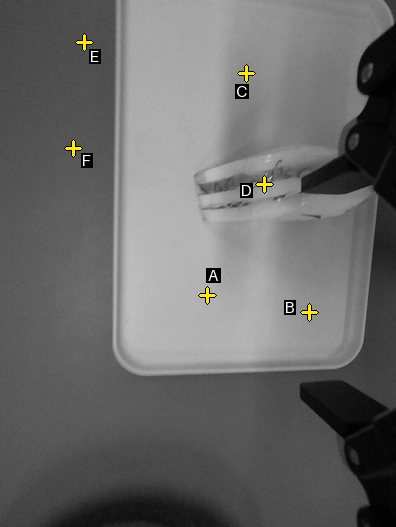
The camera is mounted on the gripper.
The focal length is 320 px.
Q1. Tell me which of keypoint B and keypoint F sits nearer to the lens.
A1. keypoint F

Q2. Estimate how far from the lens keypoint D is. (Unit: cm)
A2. 27.0 cm

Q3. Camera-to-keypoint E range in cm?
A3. 28.5 cm

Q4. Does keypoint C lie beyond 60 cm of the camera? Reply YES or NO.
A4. NO

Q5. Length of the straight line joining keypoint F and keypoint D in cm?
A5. 17.8 cm

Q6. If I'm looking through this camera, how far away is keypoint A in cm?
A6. 33.0 cm

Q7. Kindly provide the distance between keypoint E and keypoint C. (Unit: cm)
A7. 15.1 cm

